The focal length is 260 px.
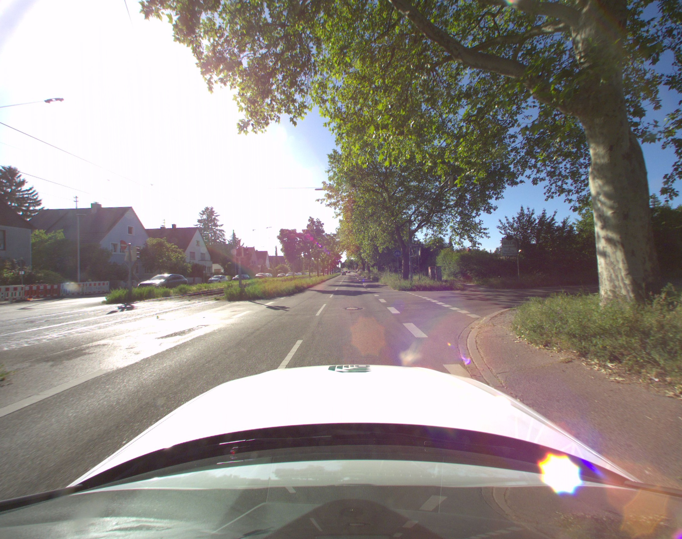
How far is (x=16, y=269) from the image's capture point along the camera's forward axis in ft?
70.4

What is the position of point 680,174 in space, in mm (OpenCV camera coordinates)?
(9700, -2685, 7397)

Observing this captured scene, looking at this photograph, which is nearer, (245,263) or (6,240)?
(6,240)

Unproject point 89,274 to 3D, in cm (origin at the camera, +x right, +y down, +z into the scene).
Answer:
(-2721, 70, 2713)

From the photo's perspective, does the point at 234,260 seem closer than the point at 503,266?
No

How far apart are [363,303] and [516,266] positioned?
43.5ft

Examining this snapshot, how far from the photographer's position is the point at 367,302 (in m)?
11.6

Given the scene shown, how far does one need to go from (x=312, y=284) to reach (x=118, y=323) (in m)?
20.5

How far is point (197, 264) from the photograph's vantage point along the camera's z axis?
42.9 m

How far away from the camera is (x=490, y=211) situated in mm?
16515

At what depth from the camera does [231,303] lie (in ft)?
40.6

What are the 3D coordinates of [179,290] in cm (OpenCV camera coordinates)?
(-1343, 184, 2063)

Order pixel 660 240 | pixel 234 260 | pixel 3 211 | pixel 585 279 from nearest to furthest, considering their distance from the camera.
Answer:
1. pixel 585 279
2. pixel 660 240
3. pixel 3 211
4. pixel 234 260

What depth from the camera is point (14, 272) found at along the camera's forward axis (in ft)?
66.9

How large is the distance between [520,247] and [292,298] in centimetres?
1463

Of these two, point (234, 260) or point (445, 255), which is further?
point (234, 260)

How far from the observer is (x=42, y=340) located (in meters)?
5.85

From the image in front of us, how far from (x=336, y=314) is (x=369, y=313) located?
3.79ft

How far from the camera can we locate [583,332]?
390cm

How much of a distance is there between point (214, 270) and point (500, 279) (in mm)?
61914

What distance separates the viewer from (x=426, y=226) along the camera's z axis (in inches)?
812

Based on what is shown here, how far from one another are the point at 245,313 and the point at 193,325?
2.08 m

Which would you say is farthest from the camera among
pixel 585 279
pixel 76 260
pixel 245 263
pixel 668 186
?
pixel 245 263
